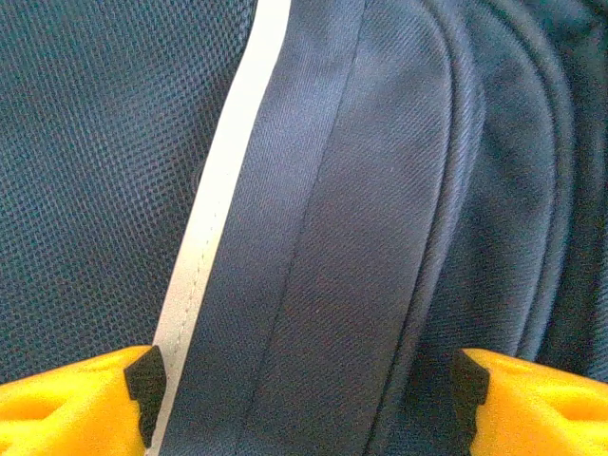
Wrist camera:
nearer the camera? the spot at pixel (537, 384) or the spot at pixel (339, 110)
spot at pixel (537, 384)
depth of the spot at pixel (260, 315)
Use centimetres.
10.0
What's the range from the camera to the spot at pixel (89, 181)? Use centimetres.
9.8
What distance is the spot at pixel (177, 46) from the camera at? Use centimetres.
10.0
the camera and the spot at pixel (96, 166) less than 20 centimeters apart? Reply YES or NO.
YES
